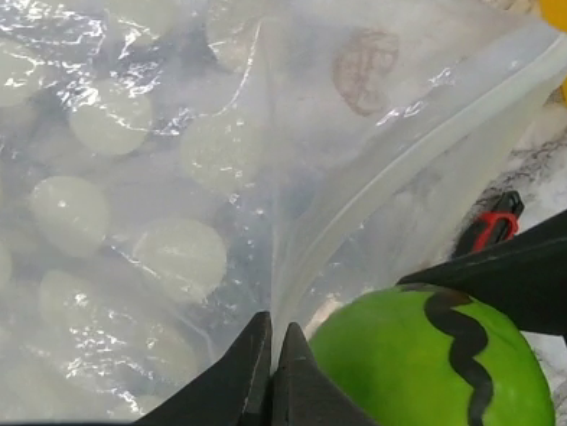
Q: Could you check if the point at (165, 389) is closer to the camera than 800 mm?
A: yep
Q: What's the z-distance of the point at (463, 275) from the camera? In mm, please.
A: 183
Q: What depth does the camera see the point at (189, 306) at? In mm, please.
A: 337
